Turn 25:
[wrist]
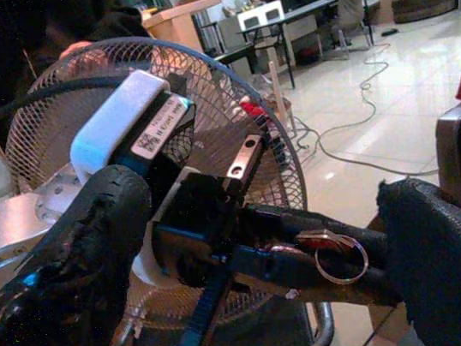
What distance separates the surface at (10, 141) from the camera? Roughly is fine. 38 centimetres
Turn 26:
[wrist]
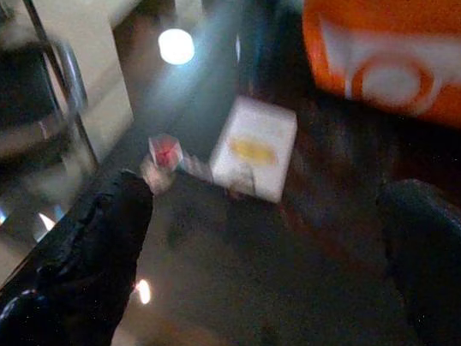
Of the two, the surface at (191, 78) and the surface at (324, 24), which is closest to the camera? the surface at (324, 24)
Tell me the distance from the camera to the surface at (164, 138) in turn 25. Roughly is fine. 12 centimetres
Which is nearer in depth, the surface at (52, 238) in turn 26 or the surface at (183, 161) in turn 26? the surface at (52, 238) in turn 26
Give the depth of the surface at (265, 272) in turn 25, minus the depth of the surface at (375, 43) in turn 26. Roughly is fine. -11 centimetres
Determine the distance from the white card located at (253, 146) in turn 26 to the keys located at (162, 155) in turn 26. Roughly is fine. 7 centimetres
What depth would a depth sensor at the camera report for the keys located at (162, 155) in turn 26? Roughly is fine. 27 centimetres
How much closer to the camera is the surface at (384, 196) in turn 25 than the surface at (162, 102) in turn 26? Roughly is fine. 22 centimetres
